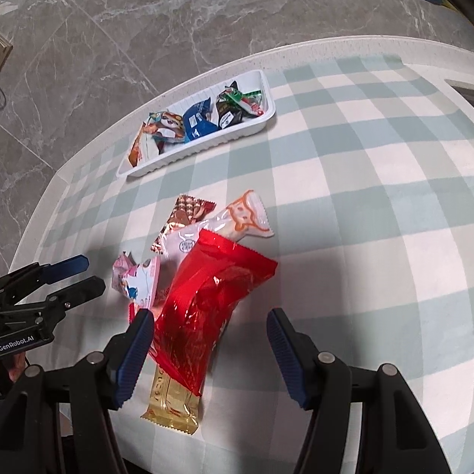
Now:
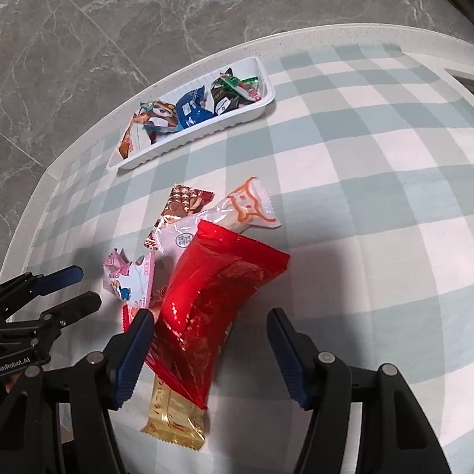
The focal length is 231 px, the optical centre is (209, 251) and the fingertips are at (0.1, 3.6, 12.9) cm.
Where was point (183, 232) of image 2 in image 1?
[186, 238]
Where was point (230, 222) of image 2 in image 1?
[228, 231]
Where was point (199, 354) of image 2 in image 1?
[196, 345]
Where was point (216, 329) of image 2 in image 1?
[211, 325]
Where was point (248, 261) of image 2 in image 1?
[241, 266]
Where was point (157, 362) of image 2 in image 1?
[158, 352]
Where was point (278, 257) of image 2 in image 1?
[268, 264]
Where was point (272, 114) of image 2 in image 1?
[272, 128]
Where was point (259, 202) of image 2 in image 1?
[254, 213]
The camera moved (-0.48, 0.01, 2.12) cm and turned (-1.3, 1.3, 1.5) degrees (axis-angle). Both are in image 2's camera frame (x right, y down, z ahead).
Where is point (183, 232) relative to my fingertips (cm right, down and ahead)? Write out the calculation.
Same point in image 1: (186, 238)
Lens distortion: small
Without the rotation = (186, 238) rotated by (1.3, -1.3, -1.5) degrees = (180, 233)
Disparity in x = 180 − 183 = -3 px, too small to triangulate
Estimated depth ≈ 19.5 cm
Right of the camera = (x − centre x) × depth ÷ focal length = (183 − 209) × 19.5 ÷ 231 = -2.2 cm
Down from the camera = (y − centre y) × depth ÷ focal length = (232 − 251) × 19.5 ÷ 231 = -1.6 cm
Offset = (right, down, depth) − fingertips = (-2.2, -1.6, 19.5) − (0.1, 3.6, 12.9) = (-2.3, -5.2, 6.6) cm
Between the fingers? no
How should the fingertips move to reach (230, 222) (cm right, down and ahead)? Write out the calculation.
Same point in image 1: (228, 231)
Lens distortion: small
Without the rotation = (228, 231) rotated by (1.3, -1.3, -1.5) degrees = (222, 225)
Disparity in x = 222 − 230 = -8 px, too small to triangulate
Estimated depth ≈ 17.9 cm
Right of the camera = (x − centre x) × depth ÷ focal length = (230 − 209) × 17.9 ÷ 231 = 1.6 cm
Down from the camera = (y − centre y) × depth ÷ focal length = (222 − 251) × 17.9 ÷ 231 = -2.2 cm
Offset = (right, down, depth) − fingertips = (1.6, -2.2, 17.9) − (0.1, 3.6, 12.9) = (1.5, -5.8, 5.0) cm
Between the fingers? no
